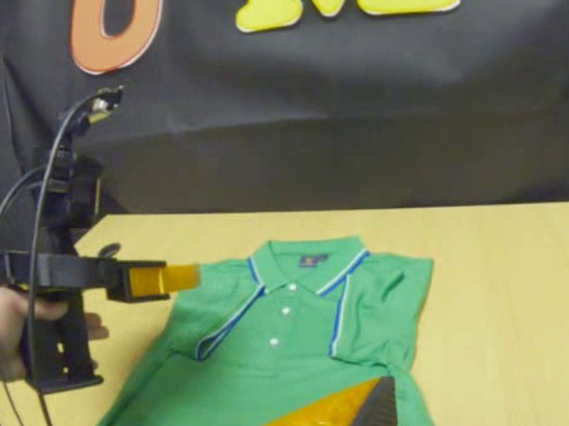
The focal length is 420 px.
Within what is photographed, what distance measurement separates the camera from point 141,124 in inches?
29.81

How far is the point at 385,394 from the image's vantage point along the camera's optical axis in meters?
0.132

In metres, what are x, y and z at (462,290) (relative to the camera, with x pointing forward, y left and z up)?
(0.445, -0.207, -0.108)

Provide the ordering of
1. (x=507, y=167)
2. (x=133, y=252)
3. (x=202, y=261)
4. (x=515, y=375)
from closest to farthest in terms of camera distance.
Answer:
(x=515, y=375) → (x=507, y=167) → (x=202, y=261) → (x=133, y=252)

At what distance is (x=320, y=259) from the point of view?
1.907 ft

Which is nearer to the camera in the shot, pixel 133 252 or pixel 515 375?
pixel 515 375

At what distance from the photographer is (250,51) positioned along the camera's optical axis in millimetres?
625

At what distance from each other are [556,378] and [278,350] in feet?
0.951

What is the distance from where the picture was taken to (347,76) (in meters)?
0.586

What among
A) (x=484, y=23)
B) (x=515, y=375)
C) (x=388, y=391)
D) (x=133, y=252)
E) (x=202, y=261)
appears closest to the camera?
(x=388, y=391)

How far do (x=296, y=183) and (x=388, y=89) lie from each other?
9.53 inches

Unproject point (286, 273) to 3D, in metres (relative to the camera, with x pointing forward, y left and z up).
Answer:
(0.569, 0.000, -0.093)

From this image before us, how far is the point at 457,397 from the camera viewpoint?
31.1 cm

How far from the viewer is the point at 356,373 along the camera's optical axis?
376 mm

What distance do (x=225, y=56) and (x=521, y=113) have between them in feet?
1.616

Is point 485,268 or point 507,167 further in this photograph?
point 507,167

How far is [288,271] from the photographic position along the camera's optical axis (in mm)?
574

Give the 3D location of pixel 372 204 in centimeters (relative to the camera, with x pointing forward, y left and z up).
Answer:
(69.1, -15.2, 1.6)

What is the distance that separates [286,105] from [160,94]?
0.850ft

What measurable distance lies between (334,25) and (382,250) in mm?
385

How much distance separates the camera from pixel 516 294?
0.407 m

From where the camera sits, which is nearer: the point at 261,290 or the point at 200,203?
the point at 261,290

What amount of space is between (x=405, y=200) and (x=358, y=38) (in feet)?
1.025
